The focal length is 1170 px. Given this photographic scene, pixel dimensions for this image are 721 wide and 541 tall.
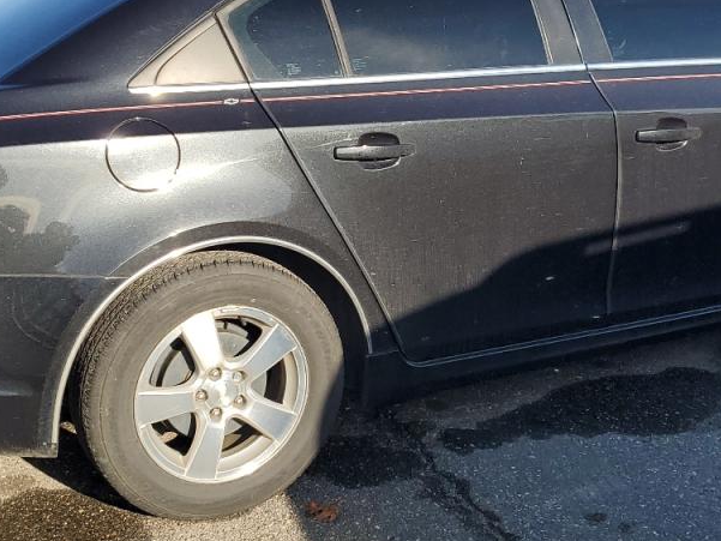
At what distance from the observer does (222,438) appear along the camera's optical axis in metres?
3.22

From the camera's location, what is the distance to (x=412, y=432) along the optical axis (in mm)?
3808

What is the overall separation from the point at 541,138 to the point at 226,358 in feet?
3.77

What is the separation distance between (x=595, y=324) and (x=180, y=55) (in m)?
1.57

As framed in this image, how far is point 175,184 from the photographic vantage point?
3.02 meters

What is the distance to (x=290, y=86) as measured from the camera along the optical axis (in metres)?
3.24

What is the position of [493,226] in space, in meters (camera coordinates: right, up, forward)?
(0.40, 0.13, 3.48)

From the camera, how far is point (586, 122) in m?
3.55

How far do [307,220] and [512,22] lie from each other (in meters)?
0.96

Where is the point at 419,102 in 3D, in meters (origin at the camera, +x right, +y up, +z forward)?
(0.17, 0.49, 3.36)

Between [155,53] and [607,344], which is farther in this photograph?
[607,344]

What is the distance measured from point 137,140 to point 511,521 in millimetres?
1446

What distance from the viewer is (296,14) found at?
3315 millimetres

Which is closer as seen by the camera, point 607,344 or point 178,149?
point 178,149

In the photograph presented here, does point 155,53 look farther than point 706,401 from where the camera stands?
No

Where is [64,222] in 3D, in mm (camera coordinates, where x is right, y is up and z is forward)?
(-738, 120, 2924)

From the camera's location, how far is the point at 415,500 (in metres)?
3.36

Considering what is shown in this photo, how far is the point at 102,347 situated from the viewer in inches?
119

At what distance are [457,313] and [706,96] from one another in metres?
1.11

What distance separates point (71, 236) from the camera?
293 cm

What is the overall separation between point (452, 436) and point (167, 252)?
48.6 inches
